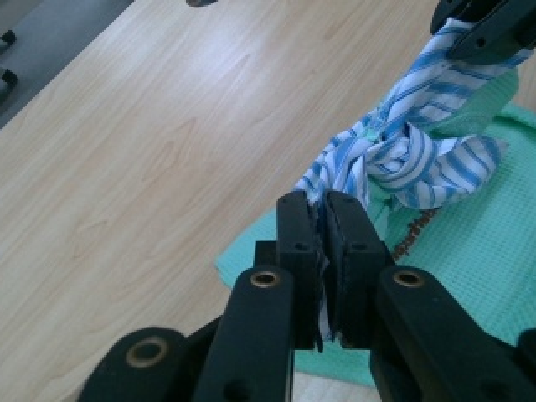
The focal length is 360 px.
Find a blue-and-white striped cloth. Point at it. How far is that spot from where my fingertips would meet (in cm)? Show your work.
Where the fingertips would meet: at (309, 225), depth: about 11.4 cm
Blue-and-white striped cloth: at (417, 151), depth: about 13.0 cm
Forward = object depth - fingertip depth = 13.0 - 11.4 = 1.6 cm
Right of the fingertips: about 4.0 cm
Down from the fingertips: about -2.5 cm
Total distance = sqrt(forward^2 + right^2 + down^2) = sqrt(1.6^2 + 4.0^2 + (-2.5)^2) = 5.0 cm
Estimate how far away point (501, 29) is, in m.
0.116
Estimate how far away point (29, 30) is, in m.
1.504
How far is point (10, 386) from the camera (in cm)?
21.2
